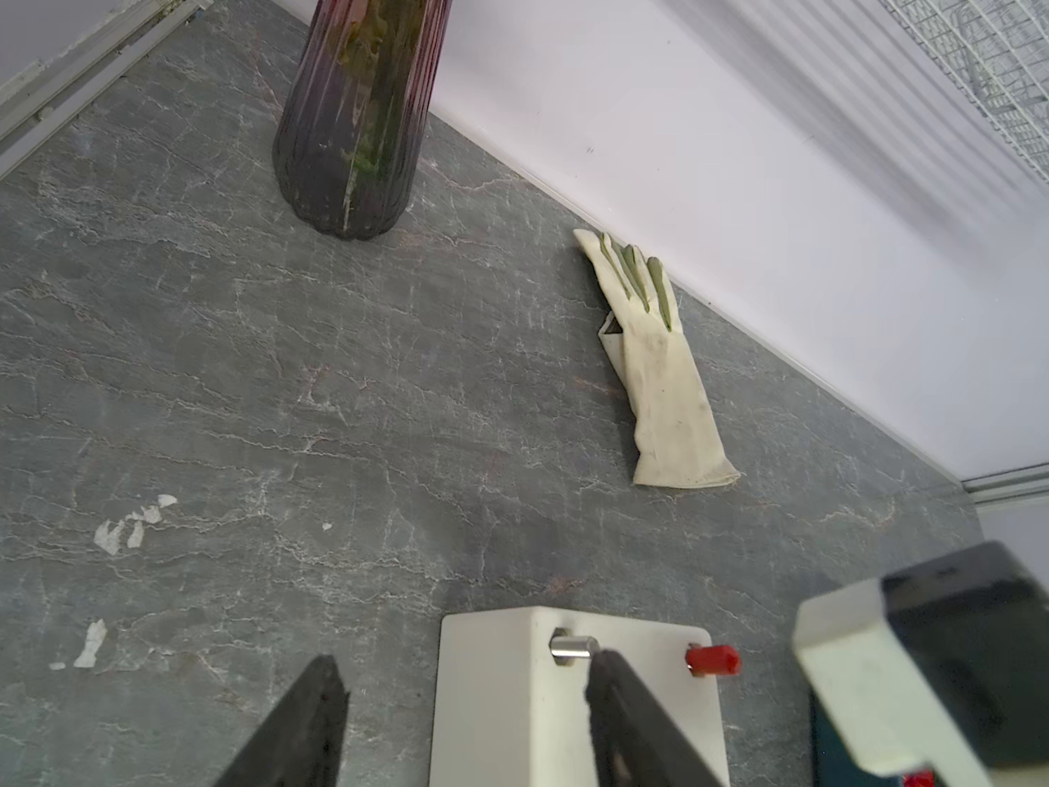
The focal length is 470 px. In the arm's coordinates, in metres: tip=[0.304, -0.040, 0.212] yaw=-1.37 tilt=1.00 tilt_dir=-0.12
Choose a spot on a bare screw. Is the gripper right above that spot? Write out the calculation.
Bare screw: at (572, 647)
Spot straight below the gripper: (294, 670)
Offset right in the picture: about 0.095 m
Offset up in the picture: about 0.008 m
Picture right, in the arm's axes = (cos(yaw), sin(yaw)) = (cos(-1.37), sin(-1.37)) = (0.199, -0.980)
Picture up, in the arm's axes = (-sin(yaw), cos(yaw)) = (0.980, 0.199)
Move = offset right * picture right + offset up * picture up = 0.095 * (0.199, -0.980) + 0.008 * (0.980, 0.199) = (0.027, -0.092) m
Target = tip + move = (0.304, -0.040) + (0.027, -0.092) = (0.331, -0.132) m
Distance to move = sqrt(0.027^2 + (-0.092)^2) = 0.096 m
Lined up (within 0.02 m)? 0.096 >= 0.02, so no
